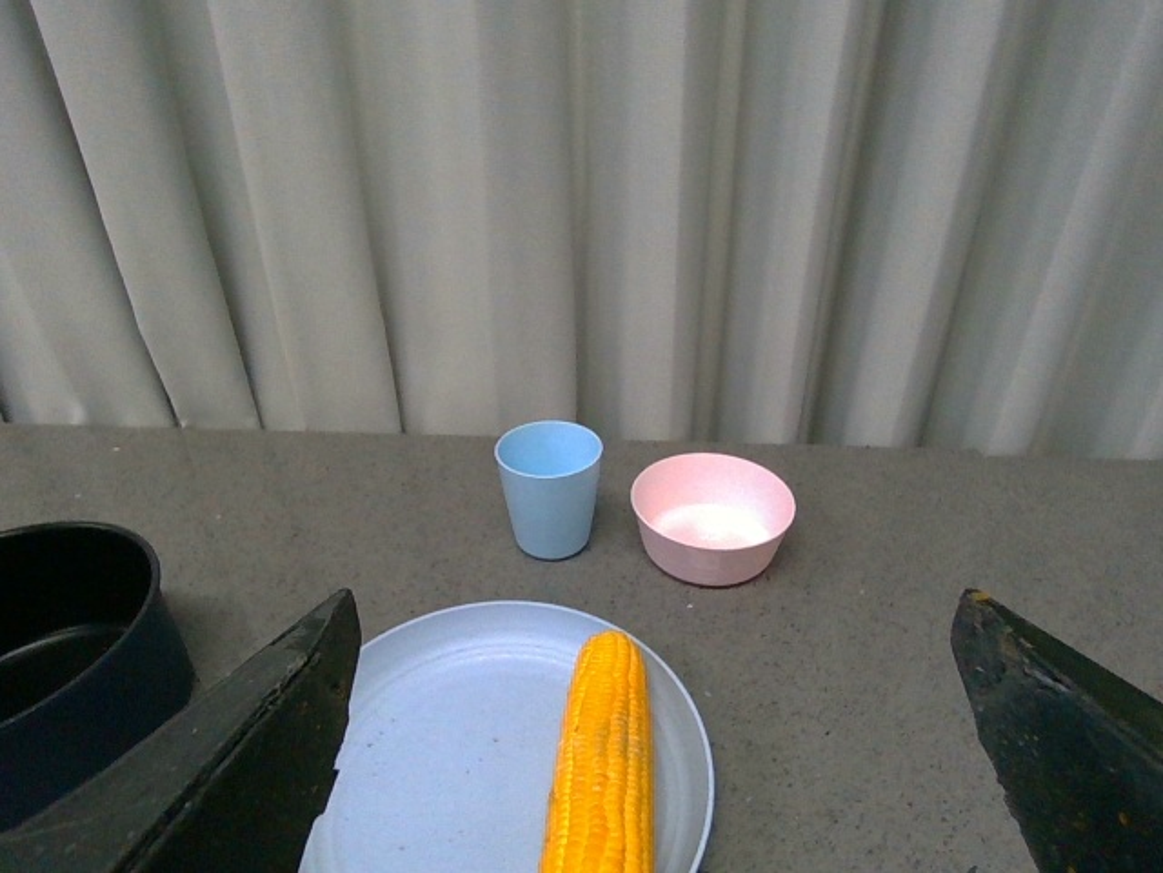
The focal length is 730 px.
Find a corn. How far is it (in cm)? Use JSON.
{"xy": [600, 828], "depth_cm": 31.0}
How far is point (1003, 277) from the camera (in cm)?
63.5
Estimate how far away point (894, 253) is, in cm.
61.5
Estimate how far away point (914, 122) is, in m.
0.567
